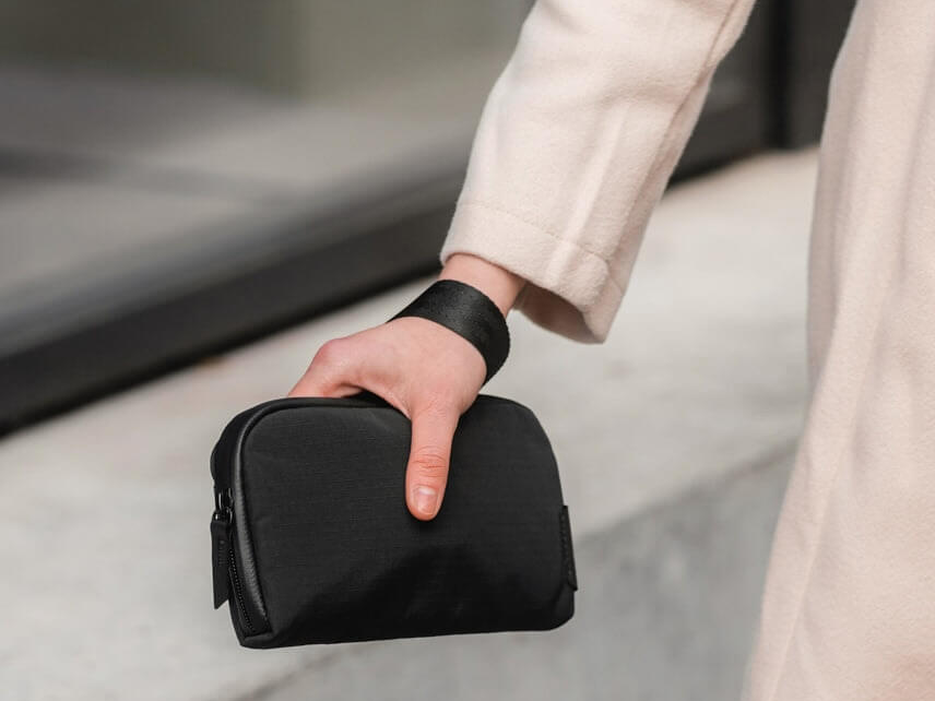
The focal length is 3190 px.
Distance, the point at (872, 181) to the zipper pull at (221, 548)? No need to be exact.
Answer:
about 0.4 meters
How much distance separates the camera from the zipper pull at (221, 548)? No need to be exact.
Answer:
about 1.7 meters
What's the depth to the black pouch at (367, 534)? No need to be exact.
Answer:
about 1.7 meters
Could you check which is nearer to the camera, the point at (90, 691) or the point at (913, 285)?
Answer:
the point at (913, 285)
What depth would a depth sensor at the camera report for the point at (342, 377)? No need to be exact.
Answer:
about 1.7 meters
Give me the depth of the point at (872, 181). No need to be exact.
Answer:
about 1.8 meters
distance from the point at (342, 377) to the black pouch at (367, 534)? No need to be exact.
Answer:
about 0.1 meters
